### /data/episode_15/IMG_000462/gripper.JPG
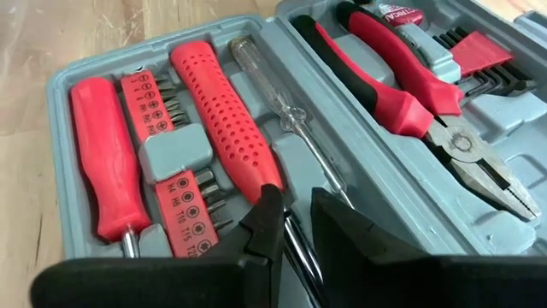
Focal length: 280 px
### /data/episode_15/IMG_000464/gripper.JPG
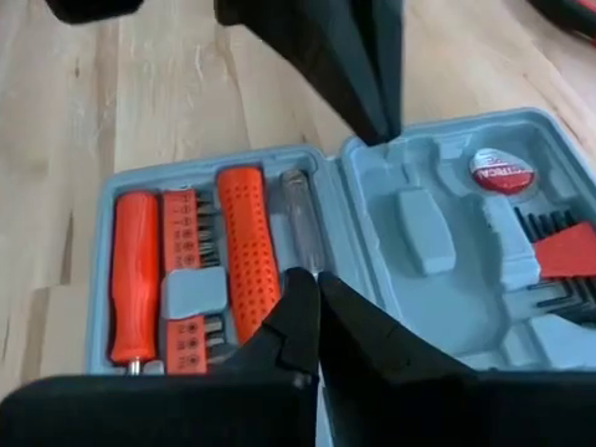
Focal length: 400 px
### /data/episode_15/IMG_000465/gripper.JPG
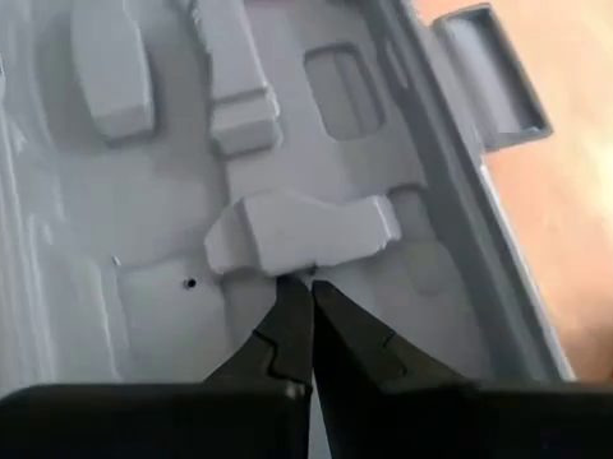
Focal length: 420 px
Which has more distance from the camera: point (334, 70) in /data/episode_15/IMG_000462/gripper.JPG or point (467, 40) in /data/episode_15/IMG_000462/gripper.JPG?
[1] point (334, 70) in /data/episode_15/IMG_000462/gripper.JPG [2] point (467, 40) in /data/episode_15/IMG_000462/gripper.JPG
2
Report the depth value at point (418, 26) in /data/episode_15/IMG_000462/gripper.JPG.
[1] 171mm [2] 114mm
1
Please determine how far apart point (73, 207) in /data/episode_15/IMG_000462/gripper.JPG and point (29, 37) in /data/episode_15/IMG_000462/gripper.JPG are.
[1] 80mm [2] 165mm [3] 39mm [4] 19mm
2
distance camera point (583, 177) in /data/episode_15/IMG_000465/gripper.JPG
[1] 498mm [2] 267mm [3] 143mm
3
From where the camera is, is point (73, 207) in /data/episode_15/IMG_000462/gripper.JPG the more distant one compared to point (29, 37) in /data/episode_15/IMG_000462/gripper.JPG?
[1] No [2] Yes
1
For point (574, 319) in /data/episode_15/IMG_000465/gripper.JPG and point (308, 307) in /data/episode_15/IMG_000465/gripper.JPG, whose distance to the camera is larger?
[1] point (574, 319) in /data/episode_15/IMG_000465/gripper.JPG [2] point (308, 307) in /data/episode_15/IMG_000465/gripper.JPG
1
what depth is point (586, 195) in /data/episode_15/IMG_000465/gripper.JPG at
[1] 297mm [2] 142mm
2
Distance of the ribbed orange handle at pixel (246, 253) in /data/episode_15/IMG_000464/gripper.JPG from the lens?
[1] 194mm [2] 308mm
1
